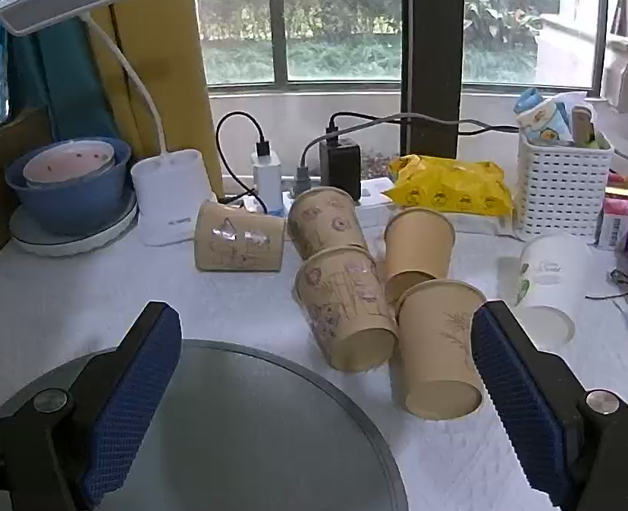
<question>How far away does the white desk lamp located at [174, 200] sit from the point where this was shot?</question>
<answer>54.2 centimeters</answer>
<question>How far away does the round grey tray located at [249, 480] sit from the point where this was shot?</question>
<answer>27.8 centimeters</answer>
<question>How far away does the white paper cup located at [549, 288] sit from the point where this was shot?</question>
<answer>33.3 centimeters</answer>
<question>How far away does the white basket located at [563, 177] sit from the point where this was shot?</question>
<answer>43.1 centimeters</answer>
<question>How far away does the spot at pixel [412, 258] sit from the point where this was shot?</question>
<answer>39.3 centimeters</answer>
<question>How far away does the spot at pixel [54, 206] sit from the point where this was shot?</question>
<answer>46.9 centimeters</answer>
